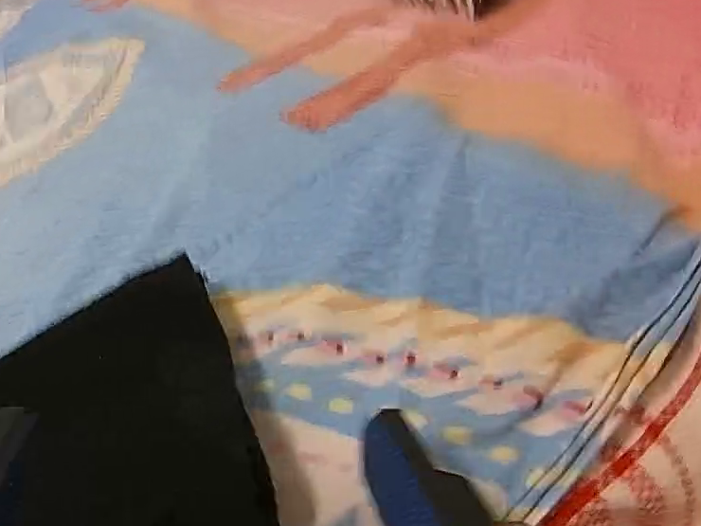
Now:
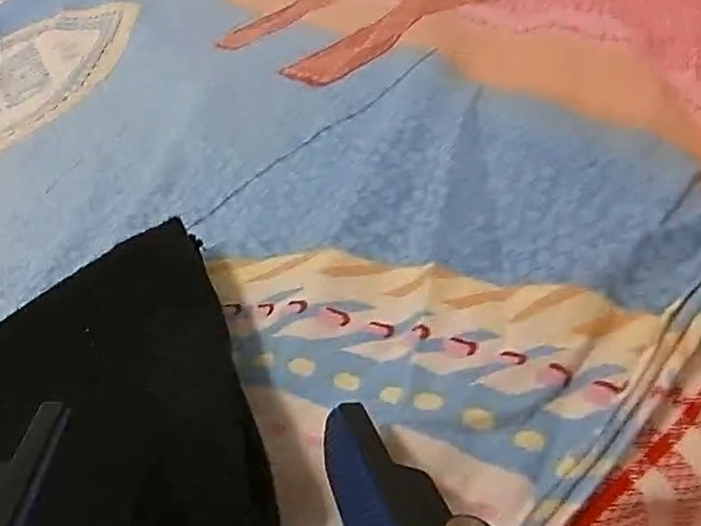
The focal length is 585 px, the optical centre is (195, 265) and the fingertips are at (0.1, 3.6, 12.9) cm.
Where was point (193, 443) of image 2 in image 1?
[200, 458]
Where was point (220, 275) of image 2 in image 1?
[224, 308]
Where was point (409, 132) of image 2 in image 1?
[401, 175]
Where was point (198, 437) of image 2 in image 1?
[204, 453]
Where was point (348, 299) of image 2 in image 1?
[342, 331]
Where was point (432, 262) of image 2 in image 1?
[419, 296]
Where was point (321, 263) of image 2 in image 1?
[318, 297]
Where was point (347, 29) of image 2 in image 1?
[344, 73]
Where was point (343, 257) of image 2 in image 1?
[339, 292]
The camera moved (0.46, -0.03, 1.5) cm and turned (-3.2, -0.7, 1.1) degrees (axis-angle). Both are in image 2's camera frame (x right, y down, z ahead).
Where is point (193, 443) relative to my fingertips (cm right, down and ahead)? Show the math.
Match in image 1: (200, 458)
Lens distortion: too large to triangulate
Depth by eye ~ 13.5 cm
Right of the camera ~ -0.1 cm
Down from the camera ~ 4.3 cm
From the fingertips = (right, down, depth) - fingertips = (-0.1, 4.3, 13.5) - (0.1, 3.6, 12.9) = (-0.2, 0.7, 0.6) cm
Would the fingertips close on that exact spot? yes
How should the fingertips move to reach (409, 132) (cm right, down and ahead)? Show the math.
Match in image 1: (401, 175)
Lens distortion: too large to triangulate
Depth by eye ~ 19.8 cm
Right of the camera ~ 7.8 cm
Down from the camera ~ -4.8 cm
From the fingertips = (right, down, depth) - fingertips = (7.8, -4.8, 19.8) - (0.1, 3.6, 12.9) = (7.7, -8.4, 6.9) cm
Would the fingertips close on that exact spot? no
